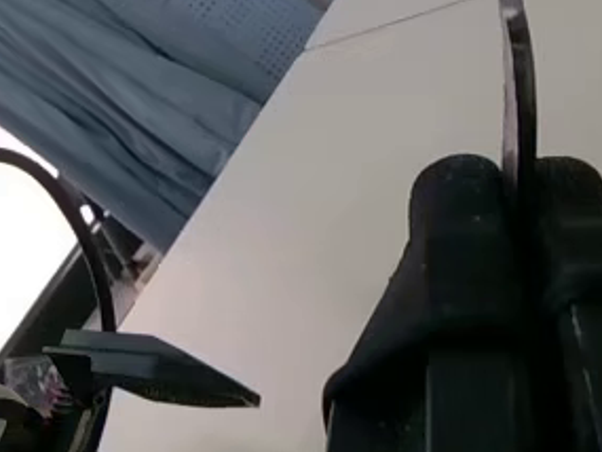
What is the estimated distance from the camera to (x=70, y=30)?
4.571 ft

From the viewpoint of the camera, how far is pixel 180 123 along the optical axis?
1.43 metres

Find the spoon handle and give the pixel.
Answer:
(514,74)

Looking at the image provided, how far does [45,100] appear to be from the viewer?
1395 millimetres

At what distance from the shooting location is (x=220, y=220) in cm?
63.7

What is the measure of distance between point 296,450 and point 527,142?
291 mm

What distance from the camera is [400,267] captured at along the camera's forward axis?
3.04 inches

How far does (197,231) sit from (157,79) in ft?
2.64

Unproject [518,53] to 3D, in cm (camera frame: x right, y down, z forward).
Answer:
(2.3, -1.8, 8.5)

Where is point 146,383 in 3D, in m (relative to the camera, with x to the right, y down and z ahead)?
(-0.043, 0.045, 0.257)

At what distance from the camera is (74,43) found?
1395 mm

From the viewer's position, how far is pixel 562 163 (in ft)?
0.29

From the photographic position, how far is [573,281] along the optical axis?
0.220ft
